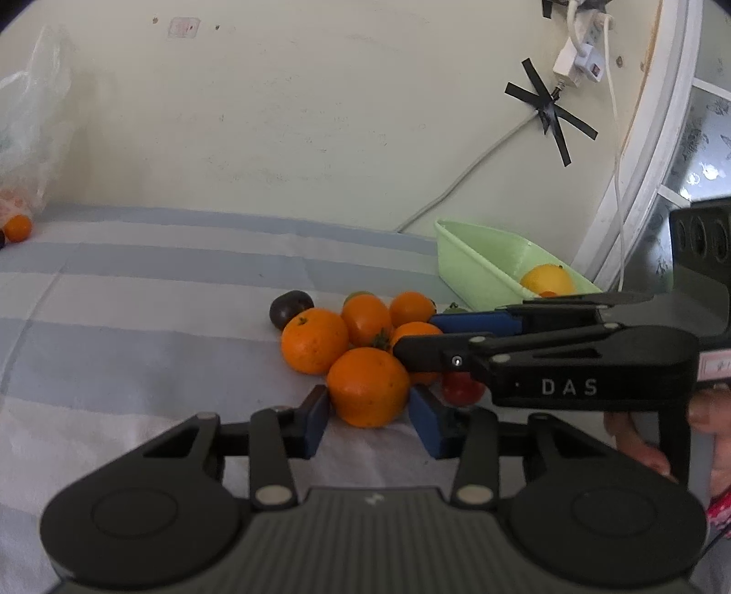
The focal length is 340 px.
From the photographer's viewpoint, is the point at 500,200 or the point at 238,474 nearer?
the point at 238,474

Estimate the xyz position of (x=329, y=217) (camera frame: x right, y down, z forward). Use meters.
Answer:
(-0.058, -0.125, 0.427)

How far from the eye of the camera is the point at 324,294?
0.846ft

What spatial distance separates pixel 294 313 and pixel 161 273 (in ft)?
0.394

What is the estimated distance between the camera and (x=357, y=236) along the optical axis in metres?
0.399

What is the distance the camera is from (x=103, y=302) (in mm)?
173

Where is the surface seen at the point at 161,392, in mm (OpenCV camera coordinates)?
(-105, 39, 140)

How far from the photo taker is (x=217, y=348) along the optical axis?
17.7cm

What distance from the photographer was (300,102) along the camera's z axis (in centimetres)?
32.4

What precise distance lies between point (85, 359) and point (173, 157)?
0.919ft

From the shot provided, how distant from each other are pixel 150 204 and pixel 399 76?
1.109ft

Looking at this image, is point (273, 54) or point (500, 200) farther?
point (500, 200)

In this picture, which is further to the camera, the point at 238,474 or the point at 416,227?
the point at 416,227

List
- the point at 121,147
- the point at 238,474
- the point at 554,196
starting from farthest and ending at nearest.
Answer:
the point at 554,196 > the point at 121,147 > the point at 238,474

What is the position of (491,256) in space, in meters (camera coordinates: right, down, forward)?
(0.145, -0.071, 0.399)

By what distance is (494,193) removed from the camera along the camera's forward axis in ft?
1.569

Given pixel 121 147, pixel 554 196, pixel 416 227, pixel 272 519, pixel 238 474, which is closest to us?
pixel 272 519

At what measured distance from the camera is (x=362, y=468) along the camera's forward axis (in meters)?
0.144

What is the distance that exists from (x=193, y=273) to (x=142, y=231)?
0.356 ft

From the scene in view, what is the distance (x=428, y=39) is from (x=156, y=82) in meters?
0.321

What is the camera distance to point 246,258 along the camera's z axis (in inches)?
10.83

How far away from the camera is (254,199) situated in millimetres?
380

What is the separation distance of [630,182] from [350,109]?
0.557 metres
